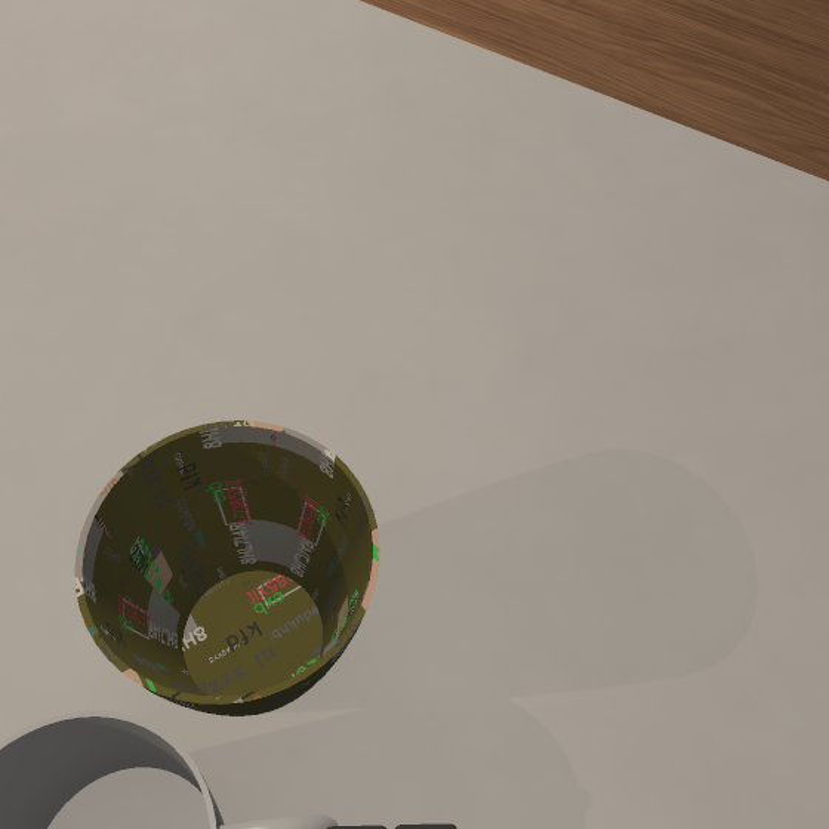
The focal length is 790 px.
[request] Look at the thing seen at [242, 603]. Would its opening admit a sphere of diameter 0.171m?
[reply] Nope
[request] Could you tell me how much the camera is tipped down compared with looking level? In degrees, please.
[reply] Roughly 59°
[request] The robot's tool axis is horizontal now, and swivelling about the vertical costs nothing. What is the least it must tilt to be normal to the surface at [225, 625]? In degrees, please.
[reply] Roughly 90°
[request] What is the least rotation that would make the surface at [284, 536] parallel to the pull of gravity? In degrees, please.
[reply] Roughly 10°
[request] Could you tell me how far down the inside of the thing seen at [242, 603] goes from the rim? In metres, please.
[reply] Roughly 0.090m
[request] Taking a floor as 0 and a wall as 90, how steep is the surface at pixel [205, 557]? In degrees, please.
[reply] Roughly 79°
